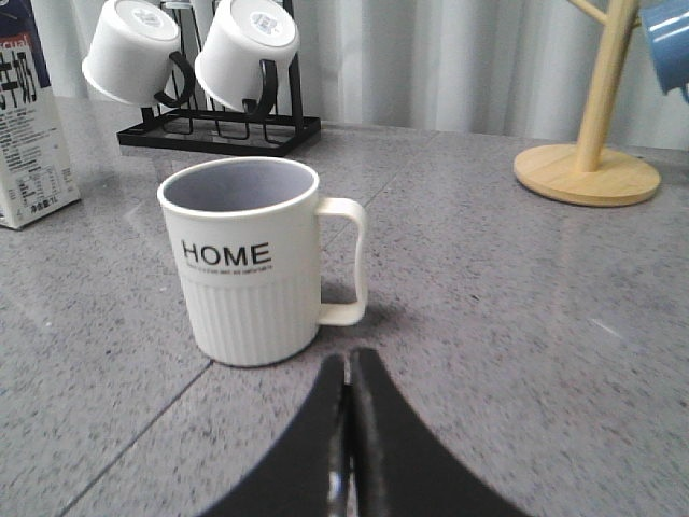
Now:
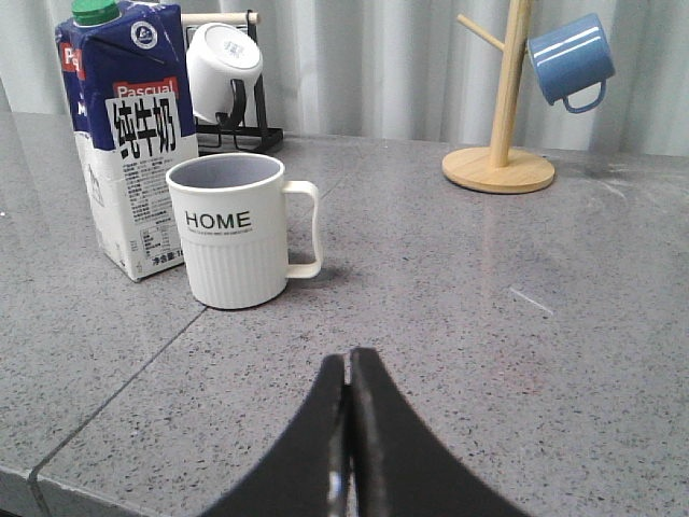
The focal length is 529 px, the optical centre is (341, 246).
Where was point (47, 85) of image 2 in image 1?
[68, 65]
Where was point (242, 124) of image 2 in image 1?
[274, 112]
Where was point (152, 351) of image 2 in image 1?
[133, 429]
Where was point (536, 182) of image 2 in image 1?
[639, 193]
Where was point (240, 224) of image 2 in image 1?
[256, 260]
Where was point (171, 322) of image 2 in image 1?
[164, 382]
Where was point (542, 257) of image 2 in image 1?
[662, 303]
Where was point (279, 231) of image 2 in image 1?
[310, 265]
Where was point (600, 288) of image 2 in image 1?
out of view
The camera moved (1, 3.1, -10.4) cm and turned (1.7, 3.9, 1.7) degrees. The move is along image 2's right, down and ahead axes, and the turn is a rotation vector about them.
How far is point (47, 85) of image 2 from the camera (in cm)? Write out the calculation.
In image 1: (68, 65)
Lens distortion: small
With the camera's turn undone = (68, 65) rotated by (-1.7, -3.9, -1.7) degrees = (18, 85)
Shift in x = 18 - 47 = -29 px
Pixels from centre = 18 - 341 = -323 px
Depth = (focal length * move right - pixels from centre * move ahead) / shift = (529 * 1 - (-323) * (-10.4)) / (-29) = (529 - 3359.2) / (-29) = -2830.2 / (-29) = 97.6 cm
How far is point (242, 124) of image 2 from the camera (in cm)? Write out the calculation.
In image 1: (274, 112)
Lens distortion: small
With the camera's turn undone = (274, 112) rotated by (-1.7, -3.9, -1.7) degrees = (234, 130)
Shift in x = 234 - 242 = -8 px, too small to triangulate
Depth ≈ 81.6 cm
